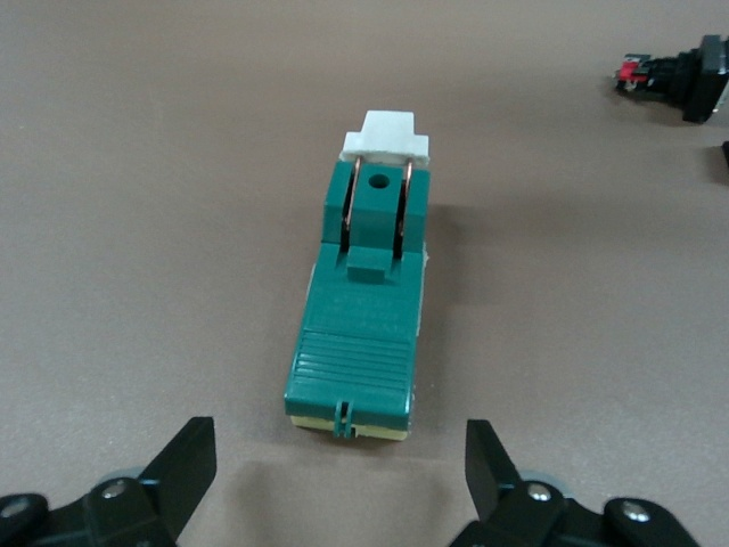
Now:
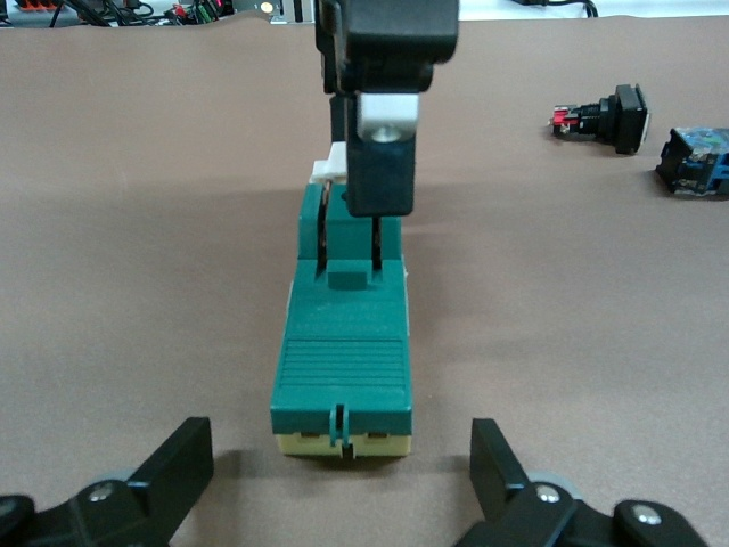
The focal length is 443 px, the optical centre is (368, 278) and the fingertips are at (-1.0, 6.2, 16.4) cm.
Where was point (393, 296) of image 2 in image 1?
[408, 294]
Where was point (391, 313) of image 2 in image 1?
[403, 313]
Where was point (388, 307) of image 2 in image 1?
[402, 305]
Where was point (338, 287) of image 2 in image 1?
[357, 280]
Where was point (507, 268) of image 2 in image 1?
[532, 254]
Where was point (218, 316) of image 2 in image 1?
[245, 280]
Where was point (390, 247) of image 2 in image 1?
[412, 239]
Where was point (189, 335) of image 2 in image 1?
[216, 302]
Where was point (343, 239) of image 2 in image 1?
[367, 226]
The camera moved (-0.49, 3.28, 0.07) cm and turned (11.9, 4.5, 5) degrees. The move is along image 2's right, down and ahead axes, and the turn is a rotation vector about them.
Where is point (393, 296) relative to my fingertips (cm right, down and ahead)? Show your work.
Same point in image 1: (408, 294)
Lens distortion: small
With the camera's turn undone = (408, 294) rotated by (-11.9, -4.5, -5) degrees = (379, 386)
Parallax in y = 386 - 296 = 90 px
Pixels from centre = 386 - 278 = 108 px
Depth = (focal length * move down - pixels from centre * move ahead) / parallax = (443 * 3.28 - 108 * 0.07) / 90 = (1453.04 - 7.56) / 90 = 1445.48 / 90 = 16.1 cm
Right of the camera = (x - centre x) * depth / focal length = (393 - 368) * 16.1 / 443 = 0.9 cm
Down from the camera = (y - centre y) * depth / focal length = (296 - 278) * 16.1 / 443 = 0.7 cm
From the fingertips = (right, down, depth) - fingertips = (0.9, 0.7, 16.1) - (-1.0, 6.2, 16.4) = (1.9, -5.5, -0.3) cm
Between the fingers? no
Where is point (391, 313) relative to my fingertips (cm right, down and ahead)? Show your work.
Same point in image 1: (403, 313)
Lens distortion: small
With the camera's turn undone = (403, 313) rotated by (-11.9, -4.5, -5) degrees = (376, 406)
Parallax in y = 406 - 313 = 93 px
Pixels from centre = 406 - 278 = 128 px
Depth = (focal length * move down - pixels from centre * move ahead) / parallax = (443 * 3.28 - 128 * 0.07) / 93 = (1453.04 - 8.96) / 93 = 1444.08 / 93 = 15.5 cm
Right of the camera = (x - centre x) * depth / focal length = (391 - 368) * 15.5 / 443 = 0.8 cm
Down from the camera = (y - centre y) * depth / focal length = (313 - 278) * 15.5 / 443 = 1.2 cm
From the fingertips = (right, down, depth) - fingertips = (0.8, 1.2, 15.5) - (-1.0, 6.2, 16.4) = (1.8, -5.0, -0.9) cm
Between the fingers? no
